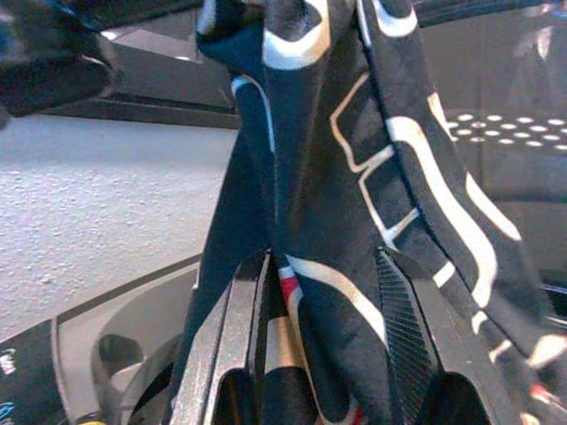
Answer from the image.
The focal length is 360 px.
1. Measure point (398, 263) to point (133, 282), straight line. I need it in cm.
Around 28.7 centimetres.
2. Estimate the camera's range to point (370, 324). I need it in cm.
Roughly 10.3 centimetres from the viewpoint.
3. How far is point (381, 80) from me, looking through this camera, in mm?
120 millimetres or so.
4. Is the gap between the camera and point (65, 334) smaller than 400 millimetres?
yes
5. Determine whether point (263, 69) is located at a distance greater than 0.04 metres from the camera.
yes
